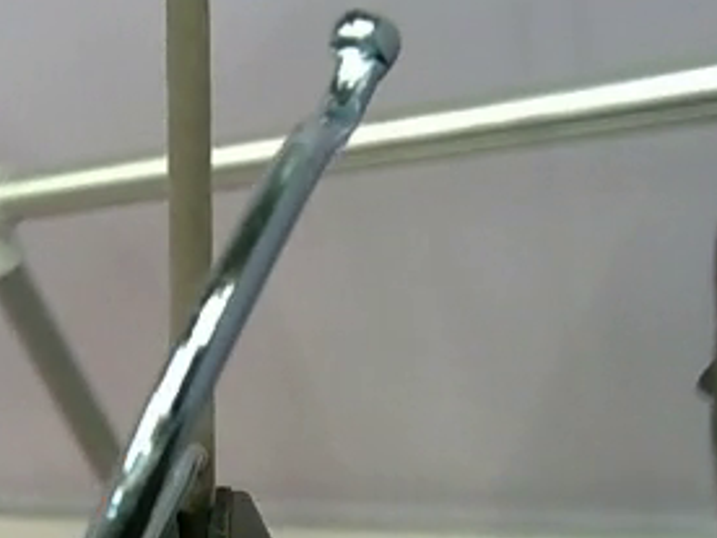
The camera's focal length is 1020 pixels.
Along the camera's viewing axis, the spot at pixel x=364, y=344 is 77.7 centimetres out.
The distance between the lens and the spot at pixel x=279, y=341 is 79.6 centimetres.
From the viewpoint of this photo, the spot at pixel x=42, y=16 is 67.1 centimetres away.
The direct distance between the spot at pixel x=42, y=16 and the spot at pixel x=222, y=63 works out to 12.7 centimetres.
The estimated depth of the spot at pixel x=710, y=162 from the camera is 62.8 centimetres.
